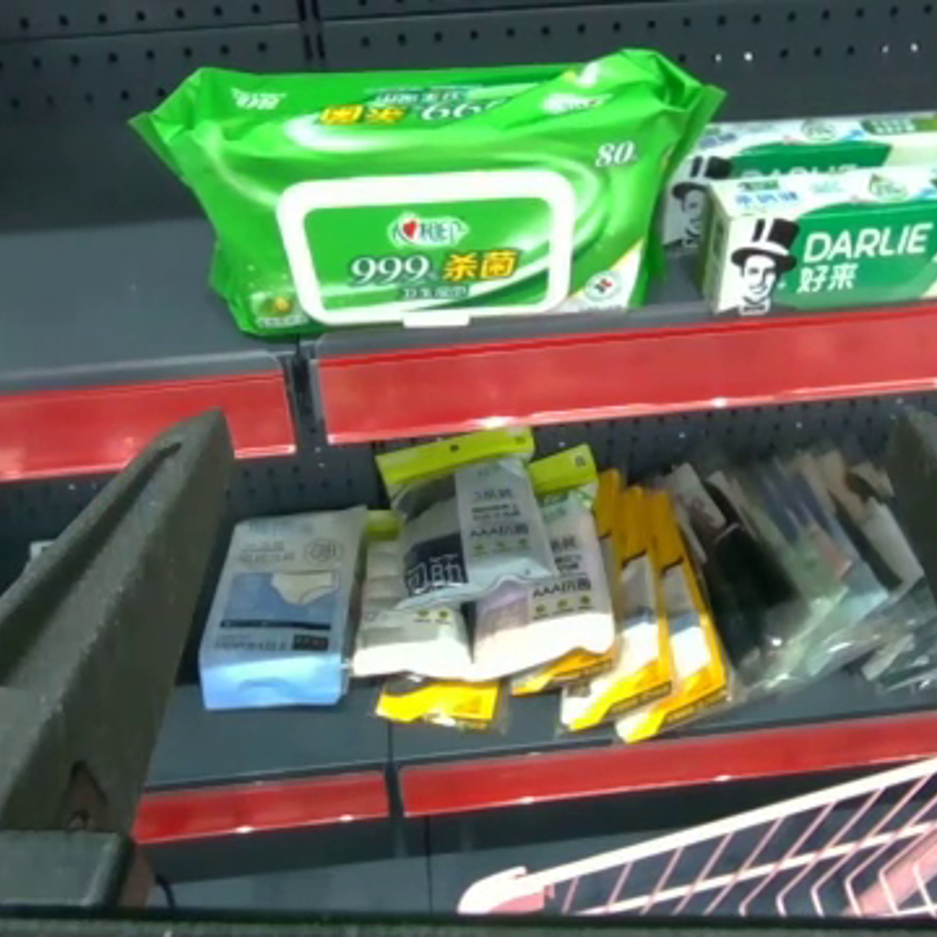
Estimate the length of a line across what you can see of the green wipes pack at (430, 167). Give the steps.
True size ≈ 10.6 cm
Edge pixels: (426, 72), (437, 324)
Size in the image = sqrt((437 - 426)^2 + (324 - 72)^2) = 252 px
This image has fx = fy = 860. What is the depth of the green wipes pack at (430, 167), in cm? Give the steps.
Depth = focal length * true size / size in the image = 860 * 10.6 / 252 = 36.2 cm
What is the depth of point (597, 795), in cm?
90.3
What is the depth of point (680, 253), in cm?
43.9
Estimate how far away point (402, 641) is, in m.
0.74
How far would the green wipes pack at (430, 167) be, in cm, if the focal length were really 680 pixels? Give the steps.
Depth = focal length * true size / size in the image = 680 * 10.6 / 252 = 28.6 cm
